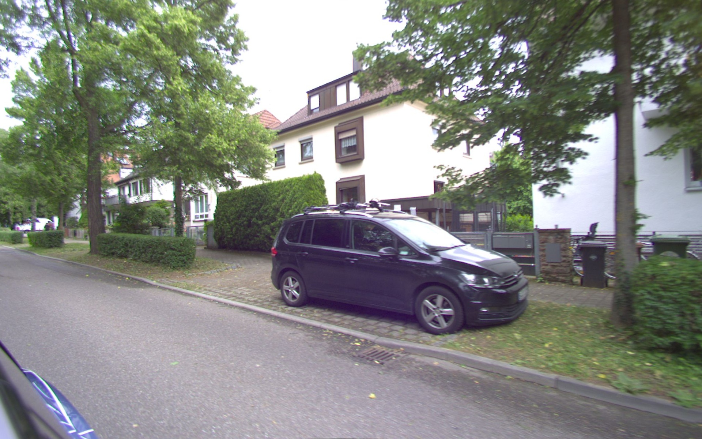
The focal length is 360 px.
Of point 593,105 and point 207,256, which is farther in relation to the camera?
point 207,256

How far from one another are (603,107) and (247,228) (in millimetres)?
13309

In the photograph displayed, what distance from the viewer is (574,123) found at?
4100 millimetres

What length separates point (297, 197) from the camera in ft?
43.2

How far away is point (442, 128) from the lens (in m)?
4.45

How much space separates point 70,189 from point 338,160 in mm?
17439

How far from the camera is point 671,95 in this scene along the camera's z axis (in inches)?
163

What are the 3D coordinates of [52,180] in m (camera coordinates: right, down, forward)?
(-17.58, -2.21, 21.92)

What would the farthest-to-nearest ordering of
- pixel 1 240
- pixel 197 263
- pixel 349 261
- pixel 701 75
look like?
pixel 1 240
pixel 197 263
pixel 349 261
pixel 701 75

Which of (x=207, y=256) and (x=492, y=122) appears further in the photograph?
(x=207, y=256)

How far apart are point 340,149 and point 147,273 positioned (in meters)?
11.0

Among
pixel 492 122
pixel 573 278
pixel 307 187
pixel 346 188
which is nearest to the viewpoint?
pixel 492 122

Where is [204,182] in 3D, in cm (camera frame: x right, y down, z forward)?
(-769, -191, 1988)

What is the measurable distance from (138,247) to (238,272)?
14.4 feet

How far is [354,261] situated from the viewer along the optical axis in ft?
18.2

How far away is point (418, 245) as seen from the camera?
5.09 meters

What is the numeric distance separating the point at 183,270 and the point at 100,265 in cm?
480

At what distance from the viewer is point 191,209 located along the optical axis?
28.3m

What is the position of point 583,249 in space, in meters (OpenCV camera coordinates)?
(4.85, 0.61, 7.43)

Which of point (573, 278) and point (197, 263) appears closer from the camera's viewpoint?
point (573, 278)

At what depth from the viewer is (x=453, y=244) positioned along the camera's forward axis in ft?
17.6

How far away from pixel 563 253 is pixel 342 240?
4918 mm

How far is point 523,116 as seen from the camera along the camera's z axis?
4.06m
